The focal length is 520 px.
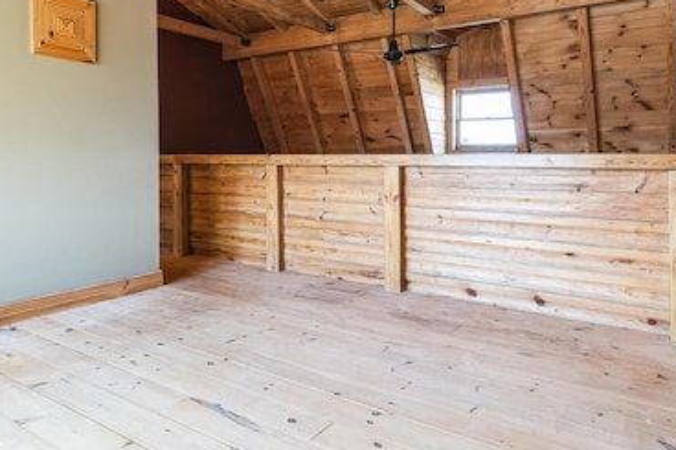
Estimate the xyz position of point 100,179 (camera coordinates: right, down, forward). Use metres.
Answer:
(-1.69, -0.33, 3.59)

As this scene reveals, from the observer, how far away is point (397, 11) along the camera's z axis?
590cm

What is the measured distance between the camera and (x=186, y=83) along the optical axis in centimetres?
680

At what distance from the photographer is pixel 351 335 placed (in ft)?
10.2

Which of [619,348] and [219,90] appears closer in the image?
[619,348]

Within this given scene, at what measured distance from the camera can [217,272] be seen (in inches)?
181

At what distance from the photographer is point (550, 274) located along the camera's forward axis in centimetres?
352

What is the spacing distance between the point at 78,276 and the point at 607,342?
3.29 m

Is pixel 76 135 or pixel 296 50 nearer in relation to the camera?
pixel 76 135

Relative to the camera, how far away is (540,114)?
20.1 ft

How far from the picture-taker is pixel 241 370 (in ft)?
8.42

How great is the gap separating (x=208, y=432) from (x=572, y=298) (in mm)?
2457

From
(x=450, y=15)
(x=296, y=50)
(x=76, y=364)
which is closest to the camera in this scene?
(x=76, y=364)

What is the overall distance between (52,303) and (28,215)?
598 millimetres

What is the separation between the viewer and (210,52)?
7.13m

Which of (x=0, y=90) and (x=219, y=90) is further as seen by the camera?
(x=219, y=90)

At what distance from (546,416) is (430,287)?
5.97 ft

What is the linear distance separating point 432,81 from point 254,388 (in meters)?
5.18

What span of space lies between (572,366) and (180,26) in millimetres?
5837

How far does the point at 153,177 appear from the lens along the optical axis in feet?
13.0

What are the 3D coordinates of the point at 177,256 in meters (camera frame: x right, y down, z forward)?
(-1.66, 0.30, 5.32)

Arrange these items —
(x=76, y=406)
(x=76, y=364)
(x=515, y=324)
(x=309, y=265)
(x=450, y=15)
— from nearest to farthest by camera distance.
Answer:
(x=76, y=406)
(x=76, y=364)
(x=515, y=324)
(x=309, y=265)
(x=450, y=15)

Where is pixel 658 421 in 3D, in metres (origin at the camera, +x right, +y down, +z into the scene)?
(1.22, 0.74, 2.19)
